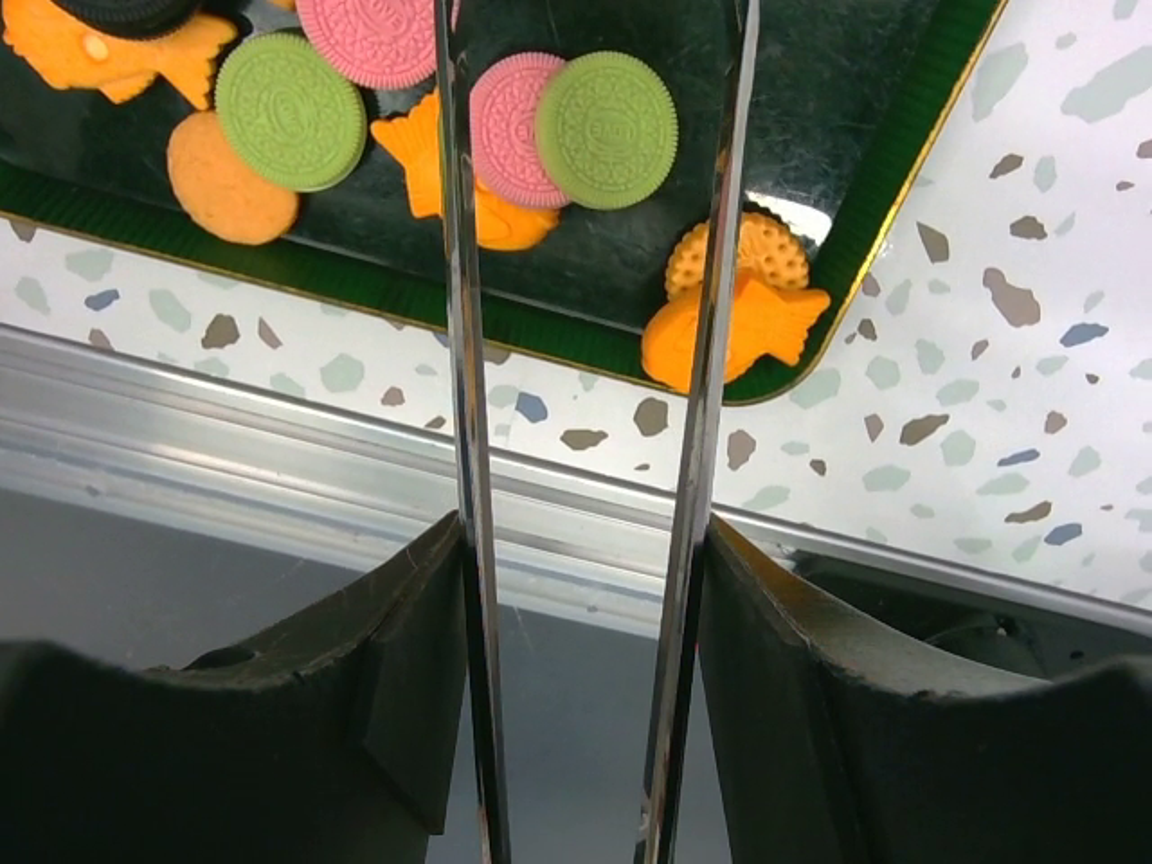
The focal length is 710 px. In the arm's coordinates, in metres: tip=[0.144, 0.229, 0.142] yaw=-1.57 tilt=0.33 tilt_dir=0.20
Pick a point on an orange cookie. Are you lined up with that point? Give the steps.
Orange cookie: pixel (222, 193)
Spot straight below the gripper: (612, 302)
Offset right in the picture ≈ -0.130 m
Offset up in the picture ≈ 0.042 m
Picture right, in the arm's axes = (cos(yaw), sin(yaw)) = (cos(-1.57), sin(-1.57)) = (0.001, -1.000)
Picture up, in the arm's axes = (-sin(yaw), cos(yaw)) = (1.000, 0.001)
Move = offset right · picture right + offset up · picture up = -0.130 · (0.001, -1.000) + 0.042 · (1.000, 0.001) = (0.042, 0.130) m
Target = tip + move = (0.144, 0.229) + (0.042, 0.130) = (0.186, 0.359) m
Length of the move = √(0.042² + 0.130²) = 0.137 m
Lined up (within 0.02 m)? 0.137 ≥ 0.02, so no
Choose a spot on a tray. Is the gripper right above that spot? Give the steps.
Tray: pixel (857, 76)
Spot straight below the gripper: (612, 302)
Offset right in the picture ≈ 0.075 m
Offset up in the picture ≈ 0.076 m
Picture right, in the arm's axes = (cos(yaw), sin(yaw)) = (cos(-1.57), sin(-1.57)) = (0.001, -1.000)
Picture up, in the arm's axes = (-sin(yaw), cos(yaw)) = (1.000, 0.001)
Move = offset right · picture right + offset up · picture up = 0.075 · (0.001, -1.000) + 0.076 · (1.000, 0.001) = (0.076, -0.075) m
Target = tip + move = (0.144, 0.229) + (0.076, -0.075) = (0.220, 0.154) m
Length of the move = √(0.076² + (-0.075)²) = 0.107 m
Lined up (within 0.02 m)? 0.107 ≥ 0.02, so no
